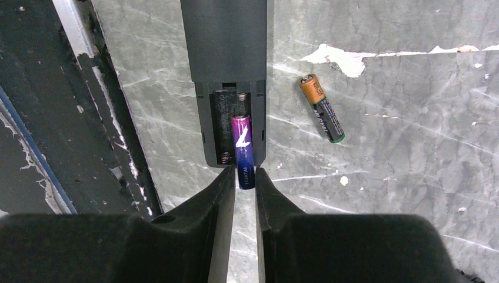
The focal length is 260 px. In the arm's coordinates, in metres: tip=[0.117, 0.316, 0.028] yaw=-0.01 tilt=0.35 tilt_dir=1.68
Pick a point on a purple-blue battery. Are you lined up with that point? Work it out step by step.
Purple-blue battery: at (241, 123)
Spot straight below the gripper: (244, 172)
Offset right in the picture ≈ -0.001 m
Offset up in the picture ≈ 0.030 m
Picture right, in the arm's axes = (cos(yaw), sin(yaw)) = (cos(-0.01), sin(-0.01)) = (1.000, -0.010)
Picture up, in the arm's axes = (-sin(yaw), cos(yaw)) = (0.010, 1.000)
Move = offset right * picture right + offset up * picture up = -0.001 * (1.000, -0.010) + 0.030 * (0.010, 1.000) = (-0.001, 0.030) m
Goal = tip + move = (0.117, 0.316) + (-0.001, 0.030) = (0.116, 0.346) m
Length of the move = sqrt((-0.001)^2 + 0.030^2) = 0.030 m
Lined up (within 0.02 m)? 0.030 >= 0.02, so no
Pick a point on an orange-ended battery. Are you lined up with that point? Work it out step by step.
Orange-ended battery: at (309, 82)
Spot straight below the gripper: (244, 172)
Offset right in the picture ≈ 0.033 m
Offset up in the picture ≈ 0.051 m
Picture right, in the arm's axes = (cos(yaw), sin(yaw)) = (cos(-0.01), sin(-0.01)) = (1.000, -0.010)
Picture up, in the arm's axes = (-sin(yaw), cos(yaw)) = (0.010, 1.000)
Move = offset right * picture right + offset up * picture up = 0.033 * (1.000, -0.010) + 0.051 * (0.010, 1.000) = (0.034, 0.051) m
Goal = tip + move = (0.117, 0.316) + (0.034, 0.051) = (0.151, 0.367) m
Length of the move = sqrt(0.034^2 + 0.051^2) = 0.061 m
Lined up (within 0.02 m)? 0.061 >= 0.02, so no
